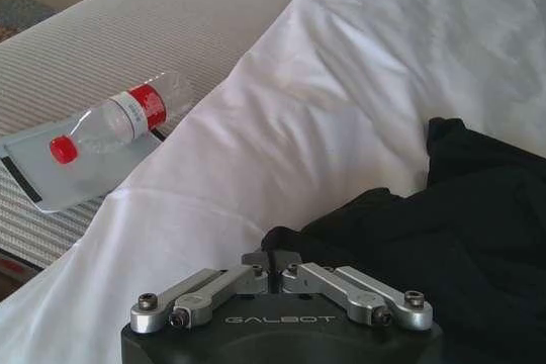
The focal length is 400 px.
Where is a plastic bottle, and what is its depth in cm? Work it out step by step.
Location: (119, 117)
Opposite edges: (52, 156), (188, 84)
Apparent size = √((188 − 52)² + (156 − 84)²) = 154 px
Physical size ≈ 21.1 cm
Distance from the camera = focal length × physical size ÷ apparent size = 400 × 21.1 ÷ 154 = 54.8 cm
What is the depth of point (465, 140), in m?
0.360
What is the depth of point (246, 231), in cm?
25.2
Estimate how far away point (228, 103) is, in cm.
38.4
